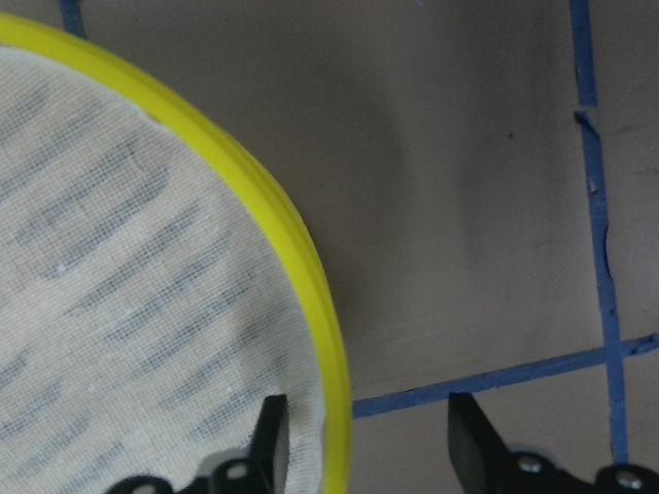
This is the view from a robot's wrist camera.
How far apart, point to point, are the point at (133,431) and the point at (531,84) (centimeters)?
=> 24.1 cm
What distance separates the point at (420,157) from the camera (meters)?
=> 0.241 m
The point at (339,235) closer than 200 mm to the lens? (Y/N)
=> N
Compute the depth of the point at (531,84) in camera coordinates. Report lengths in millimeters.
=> 241 mm
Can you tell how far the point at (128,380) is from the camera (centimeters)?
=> 18.3 cm
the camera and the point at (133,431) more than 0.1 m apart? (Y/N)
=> Y
